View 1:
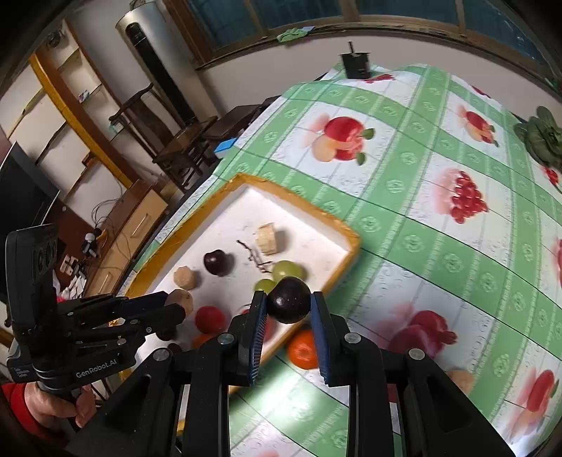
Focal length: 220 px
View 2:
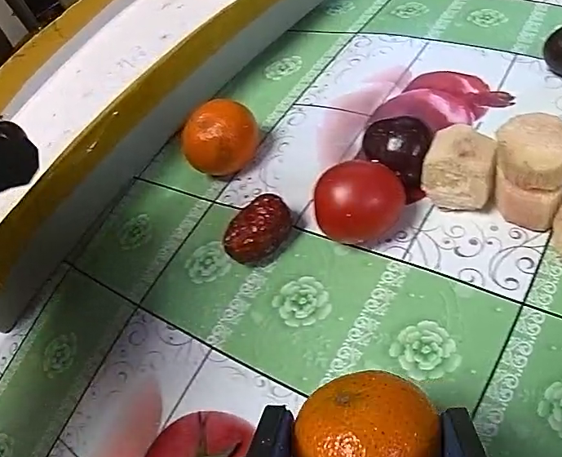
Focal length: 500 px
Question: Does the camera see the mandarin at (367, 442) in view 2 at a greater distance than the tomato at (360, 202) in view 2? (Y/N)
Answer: N

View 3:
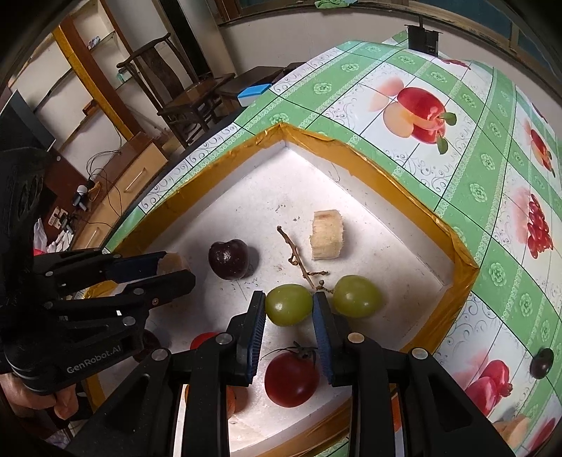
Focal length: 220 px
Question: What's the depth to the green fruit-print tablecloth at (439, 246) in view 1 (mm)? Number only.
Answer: 183

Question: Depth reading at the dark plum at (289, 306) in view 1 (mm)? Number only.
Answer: 114

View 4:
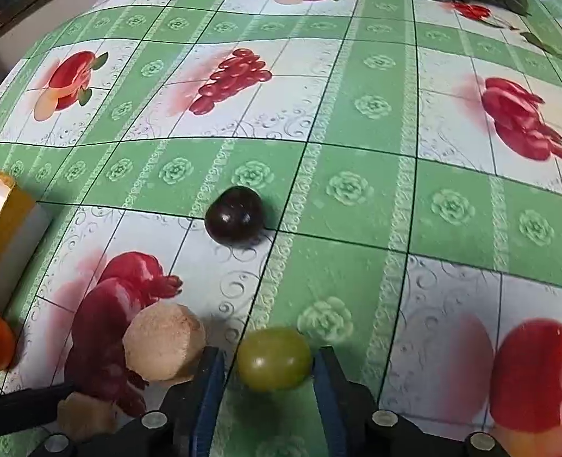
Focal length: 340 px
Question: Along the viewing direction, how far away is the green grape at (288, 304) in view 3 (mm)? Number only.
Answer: 112

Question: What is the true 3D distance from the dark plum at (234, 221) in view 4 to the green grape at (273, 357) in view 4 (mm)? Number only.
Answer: 62

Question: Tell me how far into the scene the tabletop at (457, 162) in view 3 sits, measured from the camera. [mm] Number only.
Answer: 157

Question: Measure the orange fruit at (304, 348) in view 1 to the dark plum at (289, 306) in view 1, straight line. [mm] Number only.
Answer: 64

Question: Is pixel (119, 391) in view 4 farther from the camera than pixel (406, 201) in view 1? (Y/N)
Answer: N

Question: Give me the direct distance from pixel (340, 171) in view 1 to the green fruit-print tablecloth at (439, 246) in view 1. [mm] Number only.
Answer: 153

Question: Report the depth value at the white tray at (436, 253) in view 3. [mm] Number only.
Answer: 112

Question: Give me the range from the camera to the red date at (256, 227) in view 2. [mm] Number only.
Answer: 189

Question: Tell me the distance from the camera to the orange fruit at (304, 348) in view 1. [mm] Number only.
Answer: 154

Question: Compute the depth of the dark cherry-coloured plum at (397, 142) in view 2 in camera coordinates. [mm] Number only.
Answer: 184

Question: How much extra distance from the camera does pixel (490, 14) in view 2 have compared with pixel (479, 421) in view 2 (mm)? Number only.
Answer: 119

